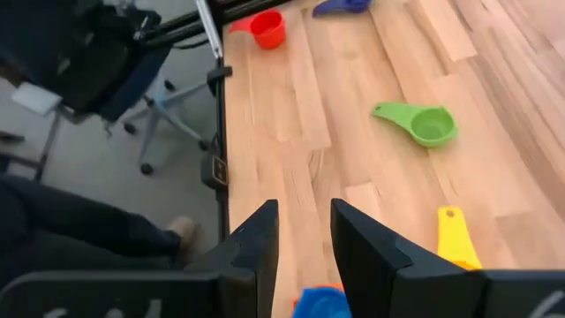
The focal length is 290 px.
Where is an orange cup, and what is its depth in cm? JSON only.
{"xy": [263, 25], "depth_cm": 63.6}
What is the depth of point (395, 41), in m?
0.544
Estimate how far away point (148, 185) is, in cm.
162.8
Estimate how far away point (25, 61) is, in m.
1.179
